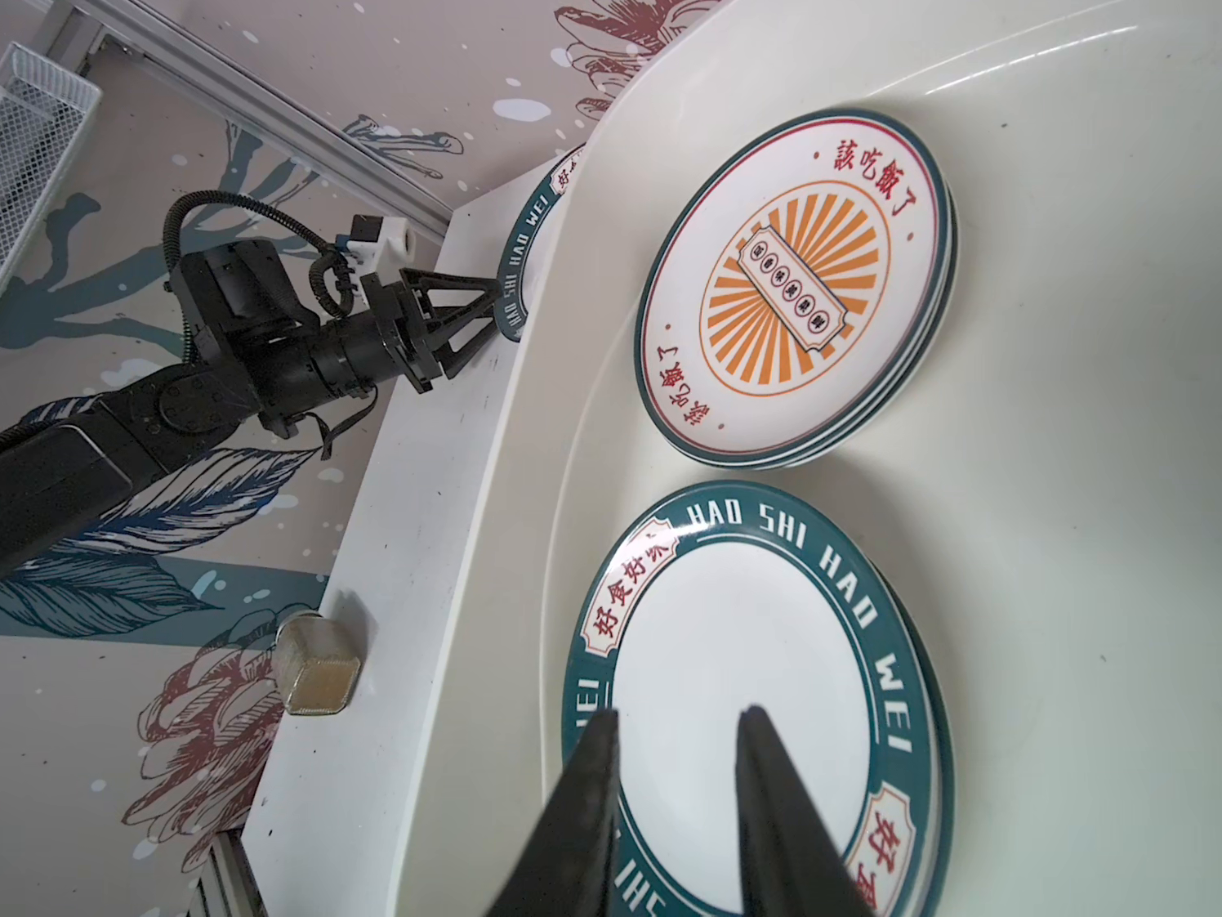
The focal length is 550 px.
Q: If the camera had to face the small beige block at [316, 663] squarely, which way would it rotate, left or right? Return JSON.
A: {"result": "left"}
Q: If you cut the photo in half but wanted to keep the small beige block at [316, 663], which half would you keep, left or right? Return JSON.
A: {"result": "left"}
